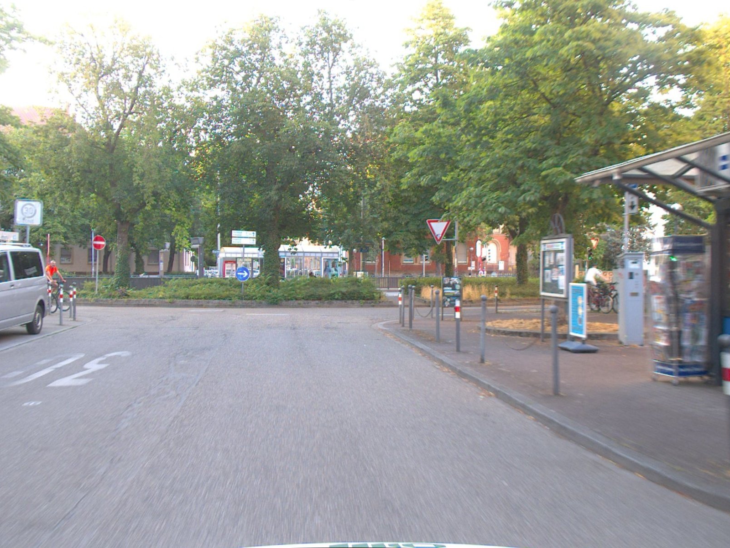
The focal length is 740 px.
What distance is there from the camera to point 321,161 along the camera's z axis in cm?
2983

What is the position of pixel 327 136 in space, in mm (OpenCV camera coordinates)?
(-1574, -5521, 31100)

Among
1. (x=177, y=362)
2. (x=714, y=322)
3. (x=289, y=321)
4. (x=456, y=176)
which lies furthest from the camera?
(x=289, y=321)

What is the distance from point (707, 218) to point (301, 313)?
1686cm

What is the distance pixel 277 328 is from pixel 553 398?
10627 millimetres

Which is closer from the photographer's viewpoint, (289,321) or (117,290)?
(289,321)

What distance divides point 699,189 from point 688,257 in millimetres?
924

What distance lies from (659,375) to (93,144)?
27702 millimetres

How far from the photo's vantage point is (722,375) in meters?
9.13

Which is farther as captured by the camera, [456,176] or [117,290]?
[117,290]

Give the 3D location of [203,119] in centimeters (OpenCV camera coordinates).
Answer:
(-739, -676, 3358)

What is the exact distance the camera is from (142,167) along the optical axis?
29068 mm

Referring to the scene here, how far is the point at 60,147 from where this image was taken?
99.2ft

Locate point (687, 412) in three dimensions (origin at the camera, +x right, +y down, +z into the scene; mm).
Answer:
(3273, 1343, 7567)

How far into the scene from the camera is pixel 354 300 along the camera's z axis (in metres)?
31.3

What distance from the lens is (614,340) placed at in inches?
581

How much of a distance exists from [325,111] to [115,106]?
953 cm

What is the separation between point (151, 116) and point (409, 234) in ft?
40.1

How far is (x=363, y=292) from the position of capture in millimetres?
31710

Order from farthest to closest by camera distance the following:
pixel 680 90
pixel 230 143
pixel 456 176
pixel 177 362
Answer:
pixel 230 143 → pixel 456 176 → pixel 680 90 → pixel 177 362

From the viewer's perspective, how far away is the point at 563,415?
7.57 m

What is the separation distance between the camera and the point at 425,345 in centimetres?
1421
